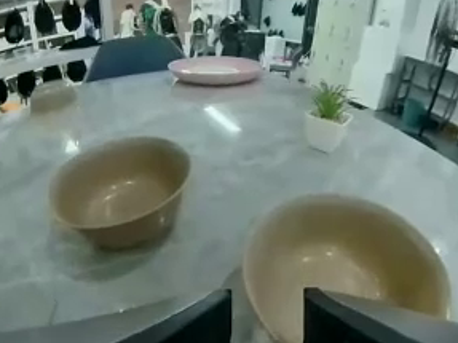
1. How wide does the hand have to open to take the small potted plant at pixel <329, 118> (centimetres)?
about 5.4 cm
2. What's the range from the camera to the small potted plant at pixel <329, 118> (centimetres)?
about 29.5 cm
